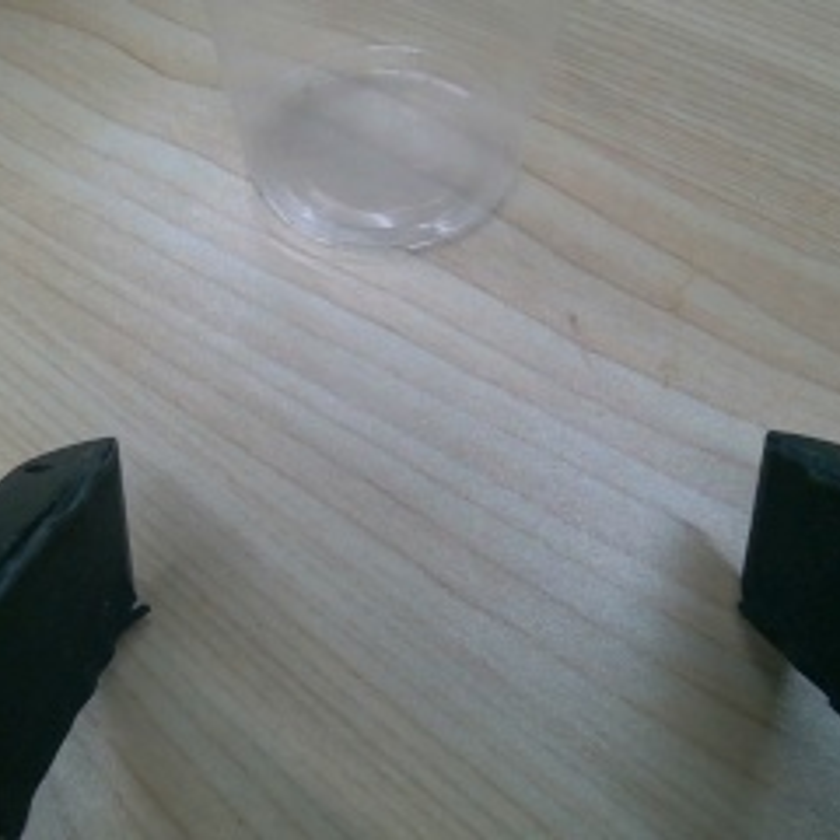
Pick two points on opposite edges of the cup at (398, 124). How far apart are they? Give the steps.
Actual size ≈ 4.9 cm
Opposite edges: (239, 124), (523, 124)
Apparent size = 523 − 239 = 284 px
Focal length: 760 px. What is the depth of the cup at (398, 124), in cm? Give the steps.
Depth = focal length × actual size ÷ apparent size = 760 × 4.9 ÷ 284 = 13.1 cm
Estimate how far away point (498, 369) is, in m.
0.117
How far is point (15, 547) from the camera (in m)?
0.063
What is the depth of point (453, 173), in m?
0.128
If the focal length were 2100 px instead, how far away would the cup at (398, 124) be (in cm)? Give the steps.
Depth = focal length × actual size ÷ apparent size = 2100 × 4.9 ÷ 284 = 36.2 cm
